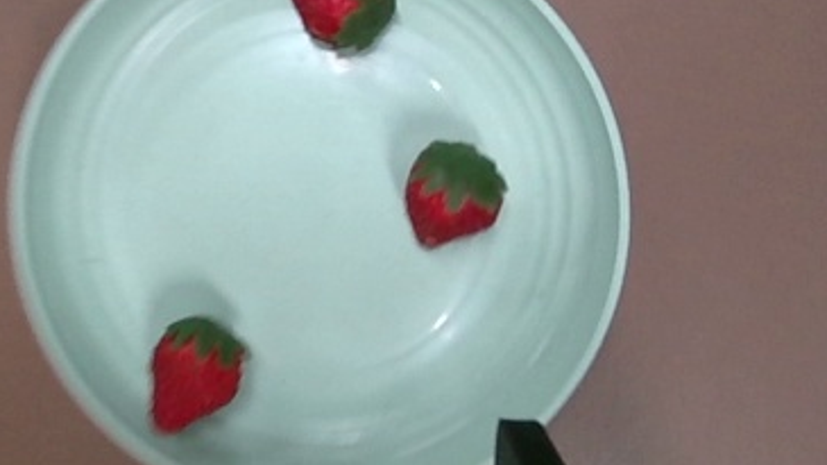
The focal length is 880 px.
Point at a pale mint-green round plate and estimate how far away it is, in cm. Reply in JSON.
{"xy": [71, 259], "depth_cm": 30.3}
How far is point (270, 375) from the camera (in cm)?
30.6
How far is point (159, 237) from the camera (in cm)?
30.8
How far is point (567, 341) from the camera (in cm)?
28.3
